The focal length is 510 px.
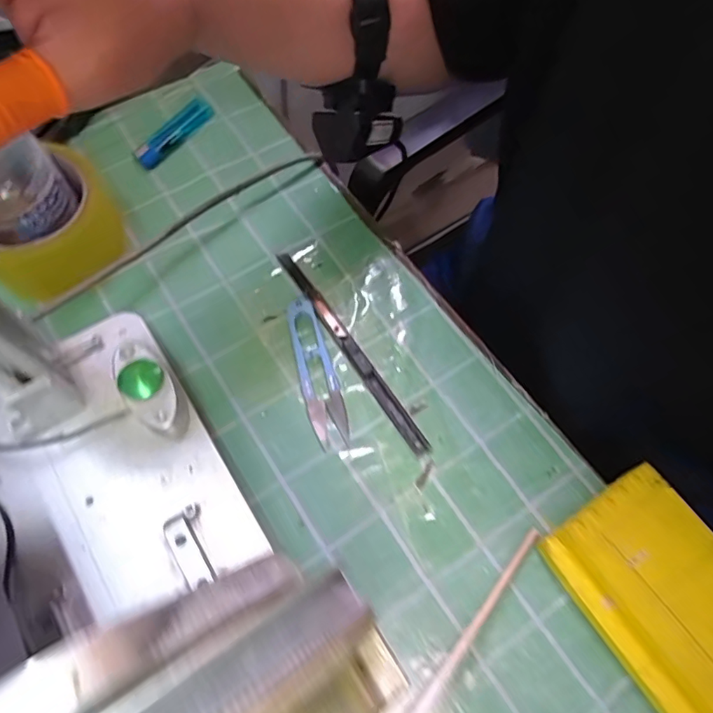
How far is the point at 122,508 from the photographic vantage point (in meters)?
0.281

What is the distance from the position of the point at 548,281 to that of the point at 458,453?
0.701 ft

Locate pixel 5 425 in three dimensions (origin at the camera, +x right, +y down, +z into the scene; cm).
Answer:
(-19.9, 3.9, 29.2)

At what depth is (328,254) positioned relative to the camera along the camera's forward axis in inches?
15.00

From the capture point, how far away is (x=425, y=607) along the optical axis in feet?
0.939

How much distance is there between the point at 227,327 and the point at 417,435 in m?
0.148

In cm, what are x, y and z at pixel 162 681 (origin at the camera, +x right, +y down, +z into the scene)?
(-3.6, 6.0, 9.5)

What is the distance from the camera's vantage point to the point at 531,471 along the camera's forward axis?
1.046ft

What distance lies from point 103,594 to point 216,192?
292 millimetres

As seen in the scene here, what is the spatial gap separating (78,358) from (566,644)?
1.067 ft

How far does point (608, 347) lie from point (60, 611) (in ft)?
1.348

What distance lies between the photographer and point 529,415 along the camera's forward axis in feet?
1.098

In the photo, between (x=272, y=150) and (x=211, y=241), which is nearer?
(x=211, y=241)

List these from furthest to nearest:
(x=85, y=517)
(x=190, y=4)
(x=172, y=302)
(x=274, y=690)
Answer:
(x=172, y=302) → (x=85, y=517) → (x=190, y=4) → (x=274, y=690)

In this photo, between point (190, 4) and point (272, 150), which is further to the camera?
point (272, 150)

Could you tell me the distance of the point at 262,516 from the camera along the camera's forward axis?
30.1cm

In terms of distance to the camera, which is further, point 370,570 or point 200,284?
point 200,284

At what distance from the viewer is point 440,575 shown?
0.961ft

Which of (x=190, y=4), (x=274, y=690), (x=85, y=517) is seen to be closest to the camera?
(x=274, y=690)

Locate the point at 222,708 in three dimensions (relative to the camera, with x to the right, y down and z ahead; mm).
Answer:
(-25, 66, 97)

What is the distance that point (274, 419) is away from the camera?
12.81 inches

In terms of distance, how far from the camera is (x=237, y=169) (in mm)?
414

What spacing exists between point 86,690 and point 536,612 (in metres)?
0.261
